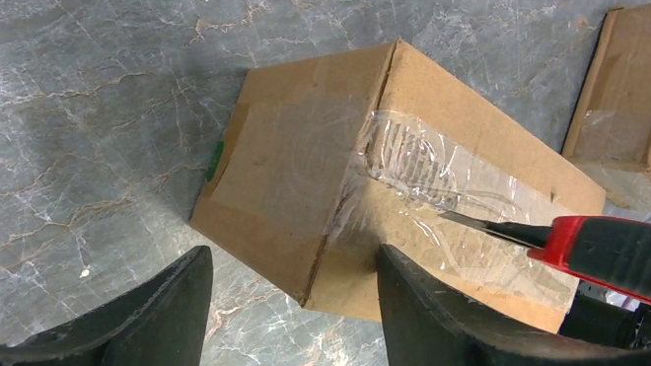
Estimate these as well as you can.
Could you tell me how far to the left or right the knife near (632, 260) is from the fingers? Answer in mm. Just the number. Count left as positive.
-73
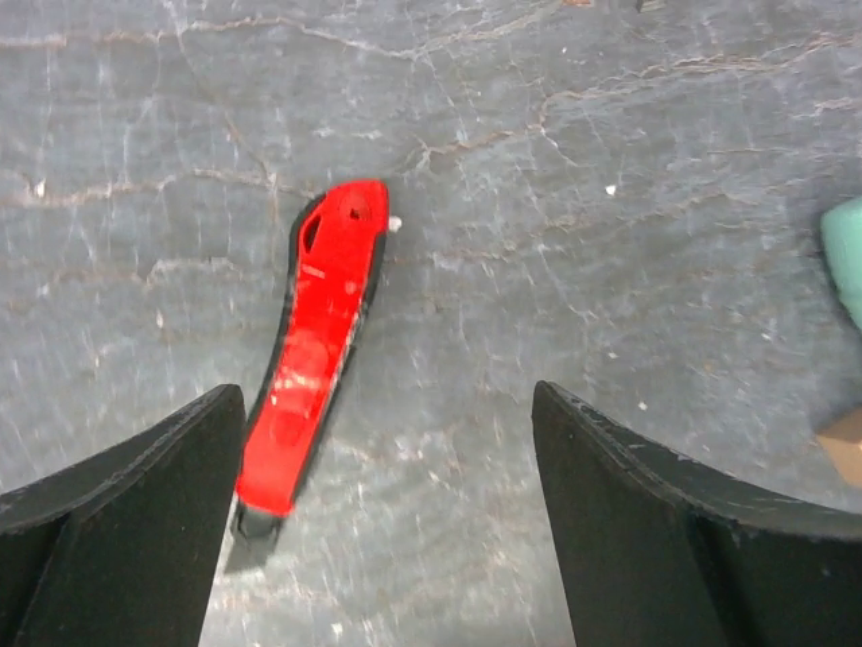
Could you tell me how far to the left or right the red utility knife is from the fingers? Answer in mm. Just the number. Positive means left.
27
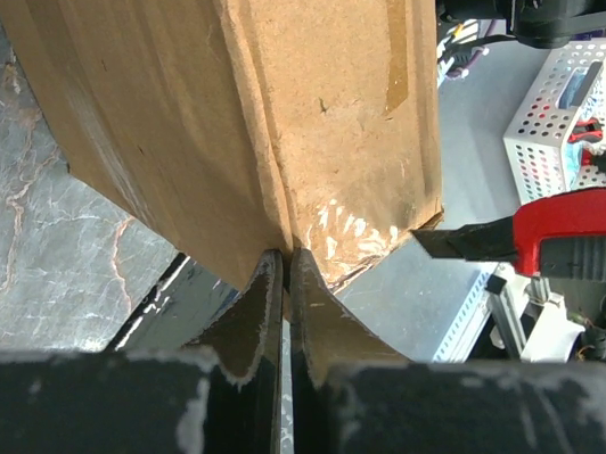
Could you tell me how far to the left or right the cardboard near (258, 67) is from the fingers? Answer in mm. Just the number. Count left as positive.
6
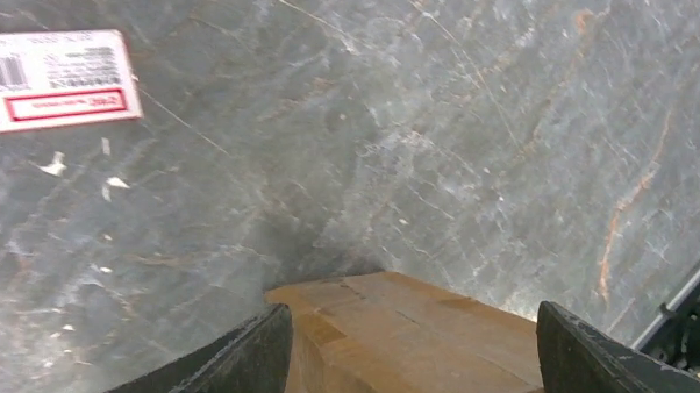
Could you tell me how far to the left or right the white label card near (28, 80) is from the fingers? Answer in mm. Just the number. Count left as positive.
159
